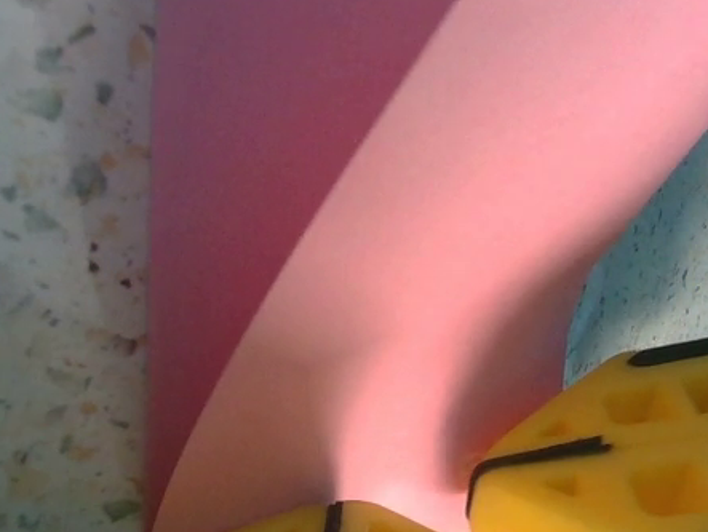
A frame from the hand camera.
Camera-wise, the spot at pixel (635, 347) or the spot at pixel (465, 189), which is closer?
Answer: spot at pixel (465, 189)
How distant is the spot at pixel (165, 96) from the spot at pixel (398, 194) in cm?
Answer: 3.1
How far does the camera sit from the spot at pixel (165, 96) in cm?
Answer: 5.4
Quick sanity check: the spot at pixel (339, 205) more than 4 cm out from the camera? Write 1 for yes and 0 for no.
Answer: 1
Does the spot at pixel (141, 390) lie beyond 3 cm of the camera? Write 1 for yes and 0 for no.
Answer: 1
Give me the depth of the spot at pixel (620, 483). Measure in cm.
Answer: 9.2
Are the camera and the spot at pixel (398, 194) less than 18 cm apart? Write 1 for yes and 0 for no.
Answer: 1
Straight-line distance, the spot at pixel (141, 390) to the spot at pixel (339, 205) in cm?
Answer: 2.9
